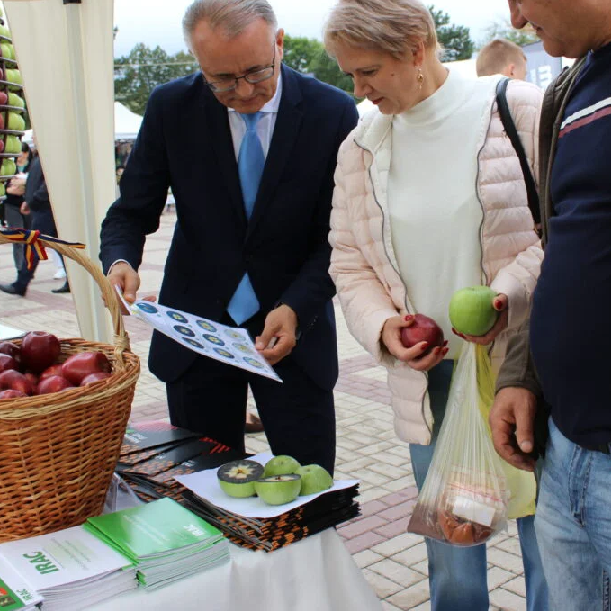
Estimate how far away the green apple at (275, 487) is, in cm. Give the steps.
Edge pixels: (256, 493), (301, 486)
Physical size ≈ 8.6 cm
Size in the image = √((301 − 256)² + (493 − 486)²) = 46 px
Focal length ≈ 810 px
Distance from the camera = focal length × physical size / size in the image = 810 × 8.6 / 46 = 151.4 cm
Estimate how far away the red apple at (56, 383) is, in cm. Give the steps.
Edge pixels: (36, 390), (71, 384)
Physical size ≈ 6.5 cm
Size in the image = √((71 − 36)² + (390 − 384)²) = 36 px
Distance from the camera = focal length × physical size / size in the image = 810 × 6.5 / 36 = 146.2 cm
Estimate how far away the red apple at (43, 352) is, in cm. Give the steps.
Edge pixels: (38, 331), (38, 373)
Physical size ≈ 8.7 cm
Size in the image = 373 − 331 = 42 px
Distance from the camera = focal length × physical size / size in the image = 810 × 8.7 / 42 = 167.8 cm
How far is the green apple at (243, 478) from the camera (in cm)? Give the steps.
Edge pixels: (216, 474), (263, 474)
Physical size ≈ 9.2 cm
Size in the image = 263 − 216 = 47 px
Distance from the camera = focal length × physical size / size in the image = 810 × 9.2 / 47 = 158.6 cm
